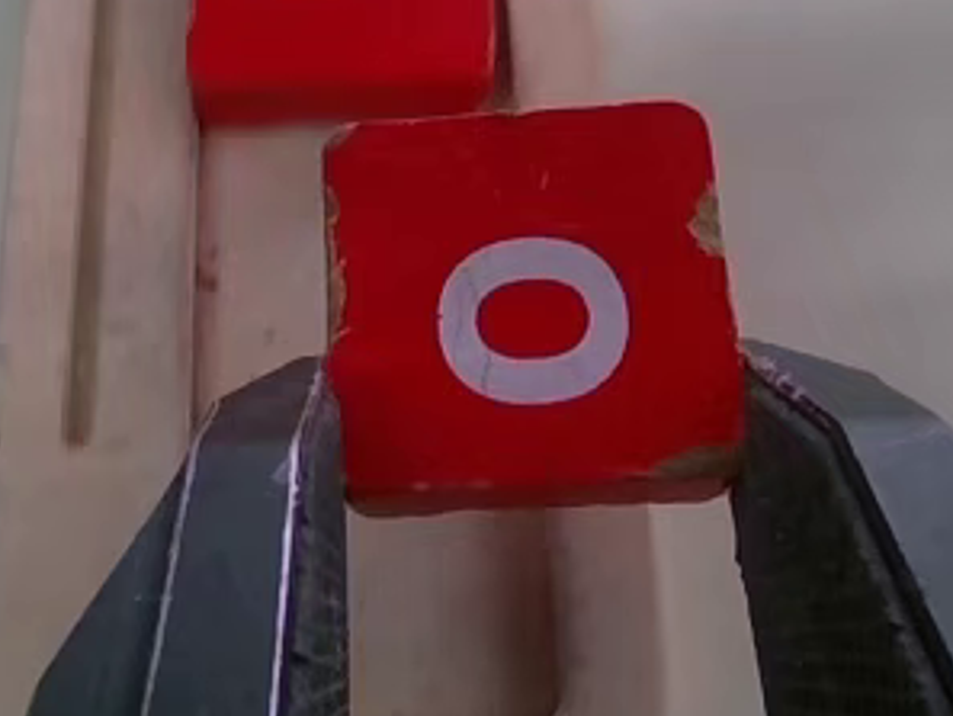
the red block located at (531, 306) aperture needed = 1.2 inches
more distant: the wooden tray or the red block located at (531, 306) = the wooden tray
